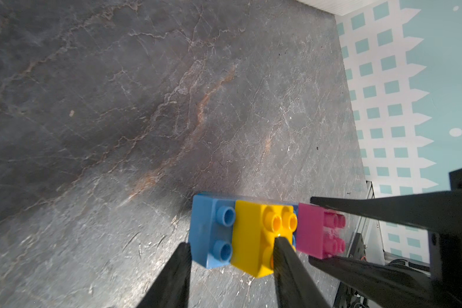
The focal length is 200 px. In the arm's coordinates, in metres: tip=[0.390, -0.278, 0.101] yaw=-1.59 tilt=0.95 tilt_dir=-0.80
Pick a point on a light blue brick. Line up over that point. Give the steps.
Light blue brick: at (210, 238)
Where the gripper would land: (224, 252)
Offset right in the image: about -0.005 m
Offset up in the image: about 0.006 m
Image right, in the arm's axes = (cos(yaw), sin(yaw)) = (cos(-1.59), sin(-1.59)) = (-0.019, -1.000)
Image up, in the arm's axes = (-sin(yaw), cos(yaw)) = (1.000, -0.019)
Move = offset right * image right + offset up * image up = -0.005 * (-0.019, -1.000) + 0.006 * (1.000, -0.019) = (0.006, 0.005) m
Goal = tip + move = (0.390, -0.278) + (0.006, 0.005) = (0.396, -0.273) m
Length of the move = sqrt(0.006^2 + 0.005^2) = 0.008 m
Lined up before moving (within 0.02 m)? 0.008 < 0.02, so yes
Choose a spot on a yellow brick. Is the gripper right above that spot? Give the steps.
Yellow brick: at (263, 222)
Where the gripper would land: (224, 252)
Offset right in the image: about 0.013 m
Offset up in the image: about 0.013 m
Image right, in the arm's axes = (cos(yaw), sin(yaw)) = (cos(-1.59), sin(-1.59)) = (-0.019, -1.000)
Image up, in the arm's axes = (-sin(yaw), cos(yaw)) = (1.000, -0.019)
Move = offset right * image right + offset up * image up = 0.013 * (-0.019, -1.000) + 0.013 * (1.000, -0.019) = (0.013, -0.013) m
Goal = tip + move = (0.390, -0.278) + (0.013, -0.013) = (0.403, -0.291) m
Length of the move = sqrt(0.013^2 + (-0.013)^2) = 0.018 m
Lined up (within 0.02 m)? 0.018 < 0.02, so yes
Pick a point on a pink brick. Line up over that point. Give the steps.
Pink brick: at (319, 222)
Where the gripper would land: (224, 252)
Offset right in the image: about 0.074 m
Offset up in the image: about 0.003 m
Image right, in the arm's axes = (cos(yaw), sin(yaw)) = (cos(-1.59), sin(-1.59)) = (-0.019, -1.000)
Image up, in the arm's axes = (-sin(yaw), cos(yaw)) = (1.000, -0.019)
Move = offset right * image right + offset up * image up = 0.074 * (-0.019, -1.000) + 0.003 * (1.000, -0.019) = (0.002, -0.074) m
Goal = tip + move = (0.390, -0.278) + (0.002, -0.074) = (0.392, -0.352) m
Length of the move = sqrt(0.002^2 + (-0.074)^2) = 0.074 m
Lined up before moving (within 0.02 m)? 0.074 >= 0.02, so no
